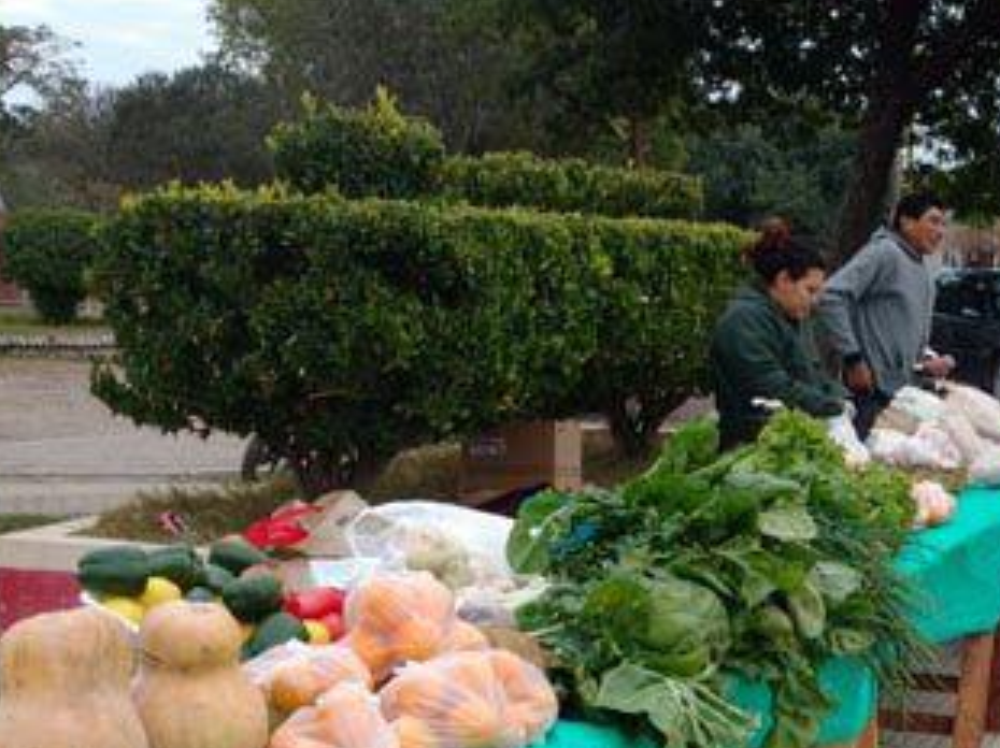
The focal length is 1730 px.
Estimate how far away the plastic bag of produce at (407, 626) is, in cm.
295.5
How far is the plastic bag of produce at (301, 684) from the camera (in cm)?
273.2
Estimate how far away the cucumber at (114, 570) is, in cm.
295.3
